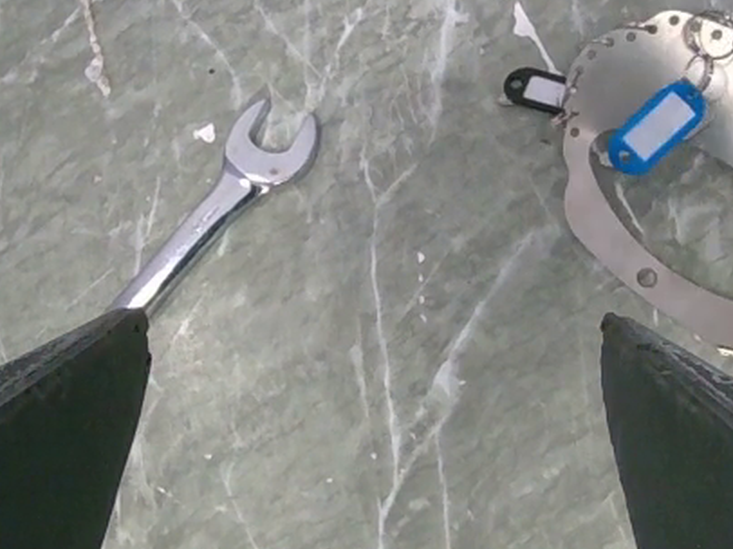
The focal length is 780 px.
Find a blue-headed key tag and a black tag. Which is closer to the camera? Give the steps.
Blue-headed key tag: pixel (652, 125), depth ~ 35.4 cm
Black tag: pixel (533, 87), depth ~ 39.4 cm
Compare the depths: 35.4 < 39.4
Closer: blue-headed key tag
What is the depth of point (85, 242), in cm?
40.8
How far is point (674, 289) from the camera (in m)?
0.358
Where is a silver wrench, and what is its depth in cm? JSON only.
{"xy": [221, 199], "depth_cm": 39.9}
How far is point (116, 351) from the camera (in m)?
0.132
